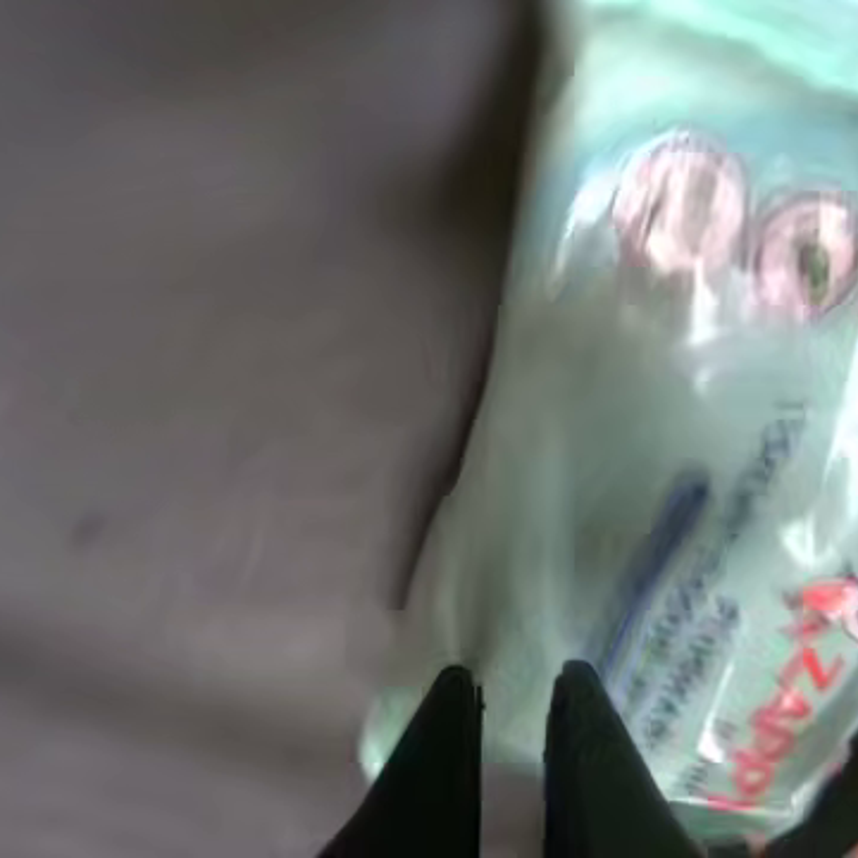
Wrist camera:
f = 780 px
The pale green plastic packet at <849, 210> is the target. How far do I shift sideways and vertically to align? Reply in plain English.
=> 6.1 cm to the right and 4.8 cm up in the end effector's frame.
